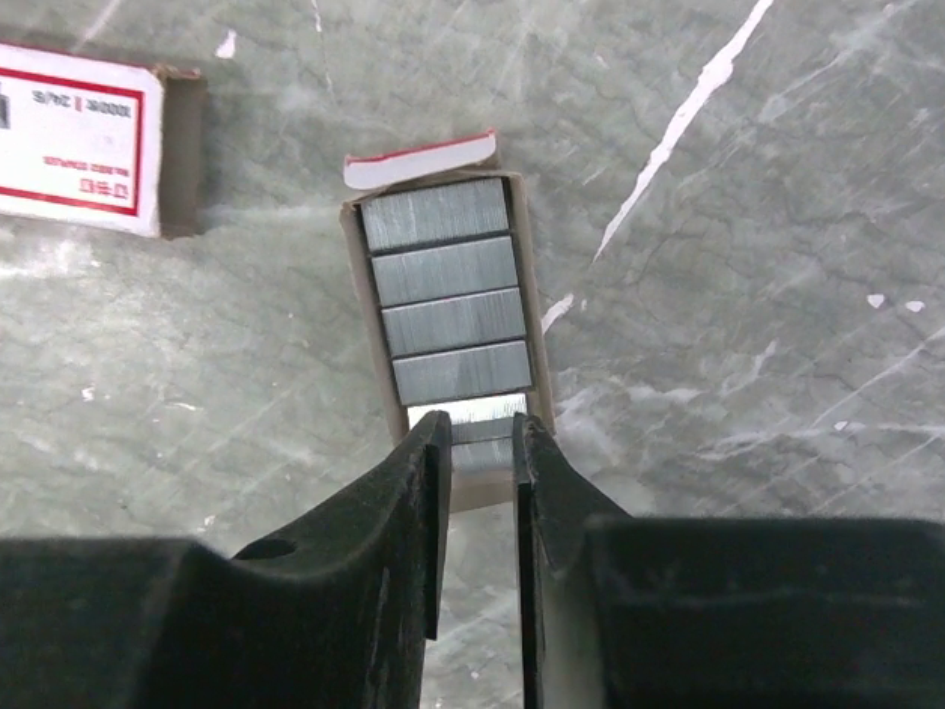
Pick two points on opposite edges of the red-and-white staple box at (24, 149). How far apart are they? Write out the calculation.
Actual size ≈ 3.6 cm
Edges: (14, 214), (40, 50)
Size in pixels = √((40 − 14)² + (214 − 50)²) = 166 px
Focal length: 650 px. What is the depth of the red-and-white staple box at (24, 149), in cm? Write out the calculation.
Distance from the camera = focal length × actual size / size in pixels = 650 × 3.6 / 166 = 14.1 cm
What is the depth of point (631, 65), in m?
0.155
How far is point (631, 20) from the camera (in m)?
0.152
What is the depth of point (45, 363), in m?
0.171
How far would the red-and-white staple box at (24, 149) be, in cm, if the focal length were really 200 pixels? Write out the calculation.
Distance from the camera = focal length × actual size / size in pixels = 200 × 3.6 / 166 = 4.3 cm
